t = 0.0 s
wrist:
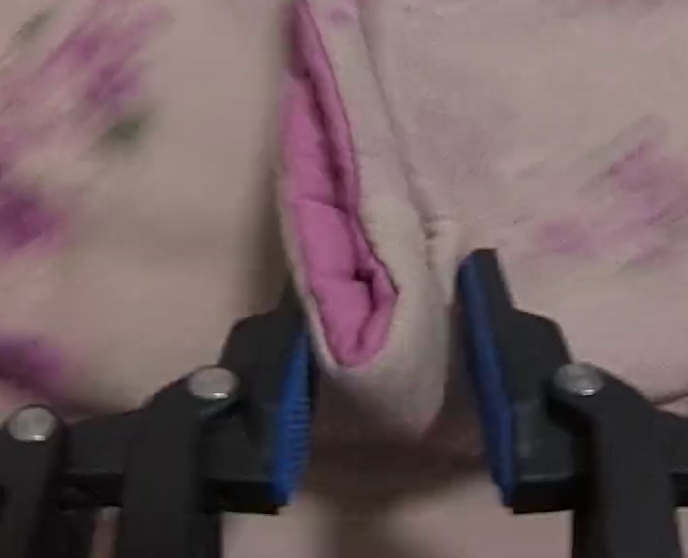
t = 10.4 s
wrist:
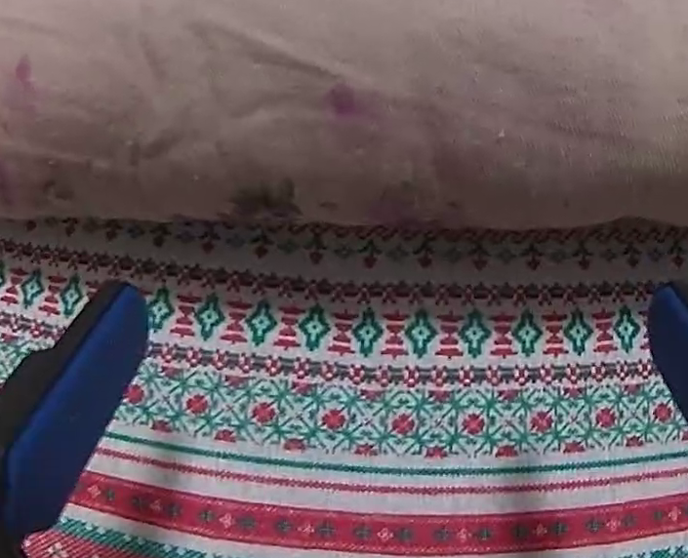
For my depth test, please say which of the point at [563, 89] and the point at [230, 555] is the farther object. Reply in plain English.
The point at [230, 555] is more distant.
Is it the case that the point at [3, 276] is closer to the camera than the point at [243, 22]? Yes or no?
No.
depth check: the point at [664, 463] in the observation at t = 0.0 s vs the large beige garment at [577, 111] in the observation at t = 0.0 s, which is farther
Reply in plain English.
Probably the large beige garment at [577, 111] in the observation at t = 0.0 s.
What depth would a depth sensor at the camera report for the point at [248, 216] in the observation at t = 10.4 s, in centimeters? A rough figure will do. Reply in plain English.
16 cm.
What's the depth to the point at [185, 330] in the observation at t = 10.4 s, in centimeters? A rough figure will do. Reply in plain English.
Maybe 20 cm.
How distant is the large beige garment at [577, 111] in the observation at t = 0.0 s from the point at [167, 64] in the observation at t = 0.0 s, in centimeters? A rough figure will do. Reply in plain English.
~13 cm
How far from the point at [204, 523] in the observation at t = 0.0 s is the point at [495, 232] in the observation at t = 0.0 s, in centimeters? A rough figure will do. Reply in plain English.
11 cm or so.
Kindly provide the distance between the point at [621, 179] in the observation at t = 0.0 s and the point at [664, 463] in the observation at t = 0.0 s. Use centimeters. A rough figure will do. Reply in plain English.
The distance is about 12 cm.
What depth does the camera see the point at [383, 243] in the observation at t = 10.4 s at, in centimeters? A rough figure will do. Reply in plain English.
Its depth is about 21 cm.
